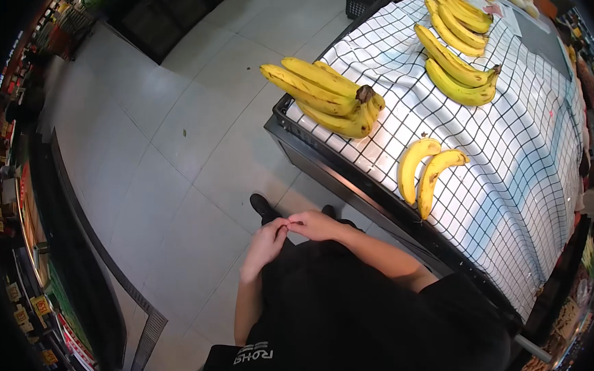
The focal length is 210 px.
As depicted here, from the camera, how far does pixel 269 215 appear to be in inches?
49.14

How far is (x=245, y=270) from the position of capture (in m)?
0.391

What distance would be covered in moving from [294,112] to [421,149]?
29.8 centimetres

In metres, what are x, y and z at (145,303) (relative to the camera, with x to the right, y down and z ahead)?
(-1.448, 1.115, 1.350)

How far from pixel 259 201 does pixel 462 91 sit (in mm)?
1190

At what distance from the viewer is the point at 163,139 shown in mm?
1372

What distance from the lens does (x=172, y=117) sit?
1374mm

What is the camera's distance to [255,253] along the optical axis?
40.5 cm

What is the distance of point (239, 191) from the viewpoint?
141.4 cm

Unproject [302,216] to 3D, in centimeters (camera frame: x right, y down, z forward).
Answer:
(1.3, 6.8, 46.2)

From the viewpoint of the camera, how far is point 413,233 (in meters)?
0.521

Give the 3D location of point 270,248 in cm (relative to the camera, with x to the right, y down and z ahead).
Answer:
(-5.4, 12.9, 41.3)

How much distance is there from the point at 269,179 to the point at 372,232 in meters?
0.787

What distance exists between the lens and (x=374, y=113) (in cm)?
34.7

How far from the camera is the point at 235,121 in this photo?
1.392m

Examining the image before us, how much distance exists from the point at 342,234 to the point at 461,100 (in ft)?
1.330

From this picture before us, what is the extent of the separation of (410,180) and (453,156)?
0.135 meters

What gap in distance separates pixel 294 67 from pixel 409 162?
322mm
